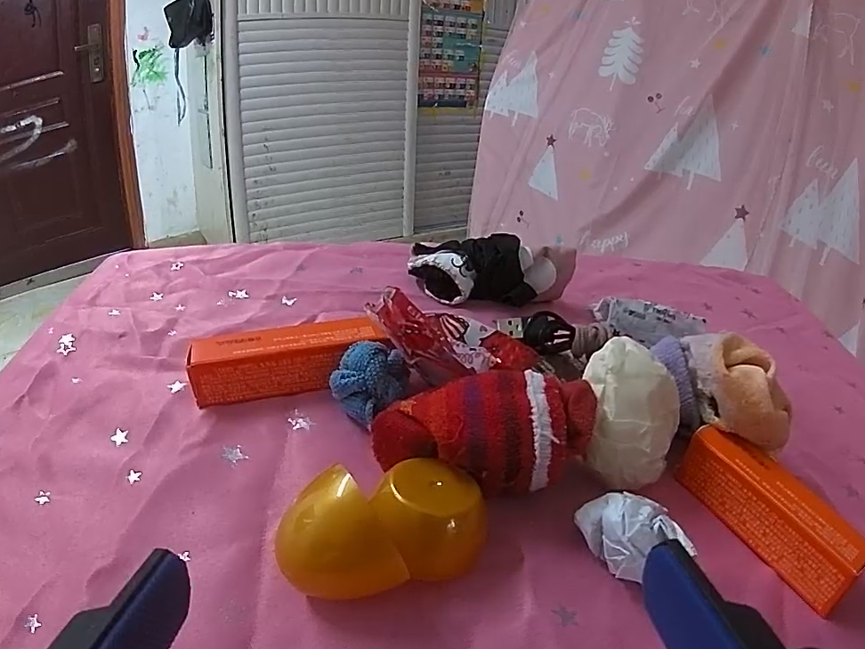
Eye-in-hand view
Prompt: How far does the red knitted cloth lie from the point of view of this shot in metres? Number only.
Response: 0.173

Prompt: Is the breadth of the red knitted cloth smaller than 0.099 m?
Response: Yes.

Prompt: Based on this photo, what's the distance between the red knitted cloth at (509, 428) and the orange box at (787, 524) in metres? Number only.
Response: 0.114

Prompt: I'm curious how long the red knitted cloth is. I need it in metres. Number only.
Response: 0.075

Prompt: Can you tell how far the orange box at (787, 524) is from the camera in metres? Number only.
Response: 0.164

